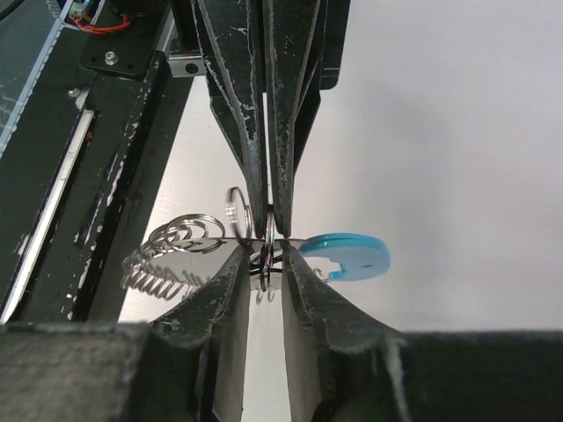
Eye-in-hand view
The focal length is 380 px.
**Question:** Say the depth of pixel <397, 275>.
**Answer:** 35.8 cm

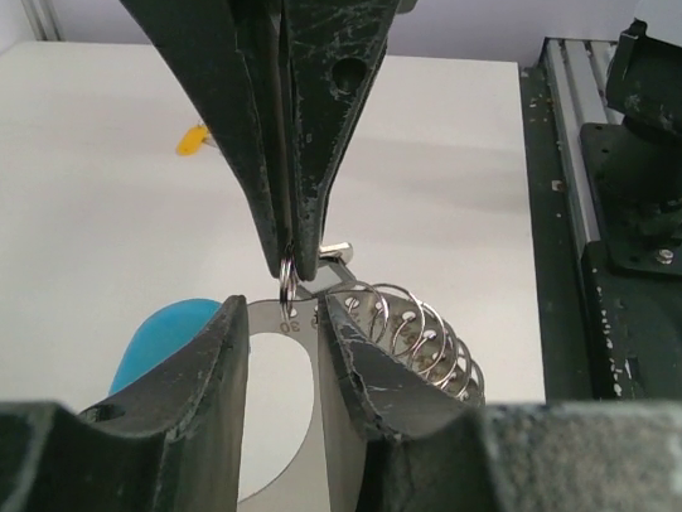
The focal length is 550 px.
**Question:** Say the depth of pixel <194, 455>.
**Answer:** 6.3 cm

